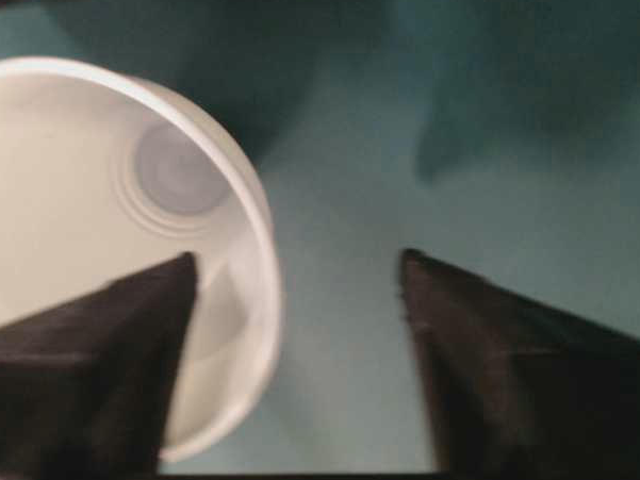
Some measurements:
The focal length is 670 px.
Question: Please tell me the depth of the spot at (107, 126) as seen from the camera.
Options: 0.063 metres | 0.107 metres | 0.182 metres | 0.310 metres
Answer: 0.182 metres

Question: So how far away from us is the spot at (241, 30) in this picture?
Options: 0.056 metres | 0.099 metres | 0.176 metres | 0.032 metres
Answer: 0.176 metres

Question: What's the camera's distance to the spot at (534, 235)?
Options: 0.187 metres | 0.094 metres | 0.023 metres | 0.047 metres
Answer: 0.187 metres

